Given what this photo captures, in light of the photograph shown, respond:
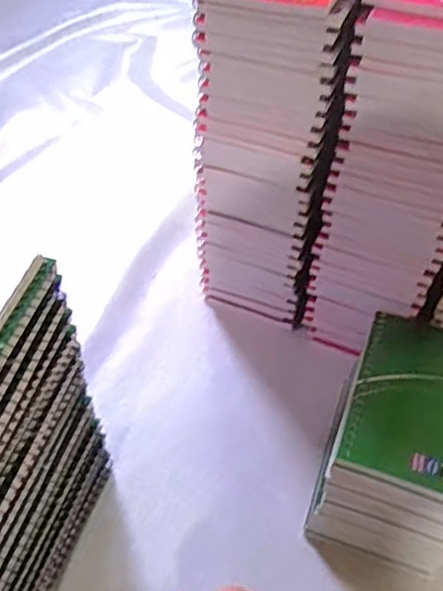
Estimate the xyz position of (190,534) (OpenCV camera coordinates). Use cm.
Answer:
(-2.0, 15.5, 40.6)

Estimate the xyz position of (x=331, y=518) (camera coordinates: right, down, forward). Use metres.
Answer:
(0.067, 0.136, 0.384)

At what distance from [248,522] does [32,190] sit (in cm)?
46.4

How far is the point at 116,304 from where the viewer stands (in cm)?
55.6

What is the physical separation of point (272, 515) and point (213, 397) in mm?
107

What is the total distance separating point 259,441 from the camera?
0.460 meters

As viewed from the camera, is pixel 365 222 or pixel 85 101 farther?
pixel 85 101

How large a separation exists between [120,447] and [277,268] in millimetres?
182

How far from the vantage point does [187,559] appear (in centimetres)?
39.3

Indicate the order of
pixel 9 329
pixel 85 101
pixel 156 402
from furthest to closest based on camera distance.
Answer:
pixel 85 101 > pixel 156 402 > pixel 9 329

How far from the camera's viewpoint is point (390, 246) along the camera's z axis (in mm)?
434

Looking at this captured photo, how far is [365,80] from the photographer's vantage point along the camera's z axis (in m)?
0.362

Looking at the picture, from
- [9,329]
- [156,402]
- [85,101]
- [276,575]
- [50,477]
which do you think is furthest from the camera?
[85,101]

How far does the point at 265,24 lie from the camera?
0.354 m

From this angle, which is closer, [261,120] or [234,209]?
[261,120]

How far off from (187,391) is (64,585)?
6.44 inches

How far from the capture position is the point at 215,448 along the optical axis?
0.455m

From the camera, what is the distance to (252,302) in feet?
1.768

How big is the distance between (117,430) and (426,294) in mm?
249

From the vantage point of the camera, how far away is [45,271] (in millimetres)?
307

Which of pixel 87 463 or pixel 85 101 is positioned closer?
pixel 87 463

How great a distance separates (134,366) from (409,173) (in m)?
0.260

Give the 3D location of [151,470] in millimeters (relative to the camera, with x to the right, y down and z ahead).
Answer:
(-50, 124, 441)
